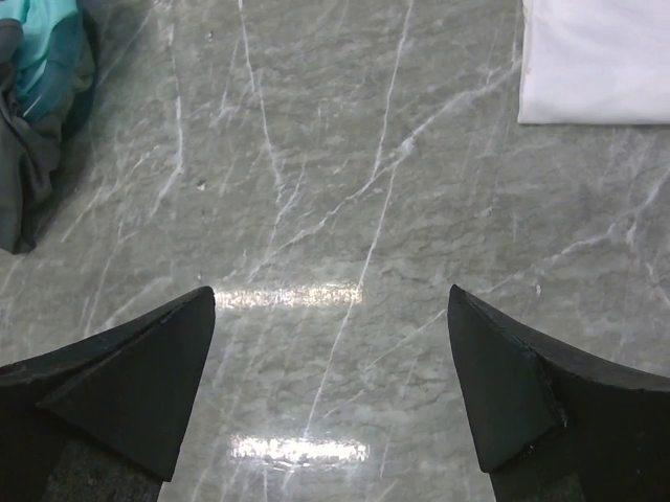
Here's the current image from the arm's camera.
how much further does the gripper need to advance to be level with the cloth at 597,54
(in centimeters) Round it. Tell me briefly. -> Around 29 centimetres to go.
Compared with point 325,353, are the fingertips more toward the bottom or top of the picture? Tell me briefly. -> The fingertips are nearer the top of the picture than point 325,353.
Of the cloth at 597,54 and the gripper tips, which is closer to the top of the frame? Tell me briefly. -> The cloth at 597,54 is nearer the top of the frame than the gripper tips.
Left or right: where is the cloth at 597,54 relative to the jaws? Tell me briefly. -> Hmm, right.
